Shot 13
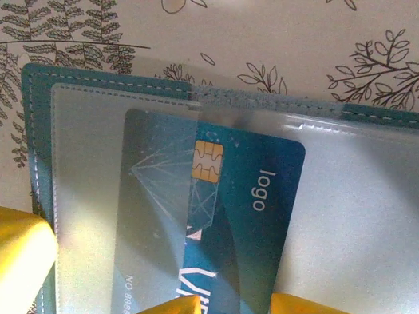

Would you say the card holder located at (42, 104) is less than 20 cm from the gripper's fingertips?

yes

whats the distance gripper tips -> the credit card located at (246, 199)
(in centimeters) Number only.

3.4

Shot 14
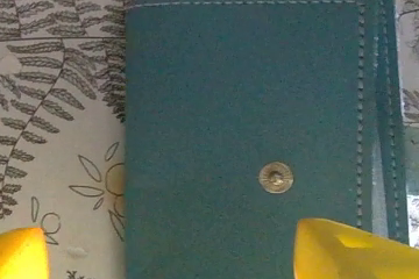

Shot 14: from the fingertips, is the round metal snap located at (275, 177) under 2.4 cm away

no

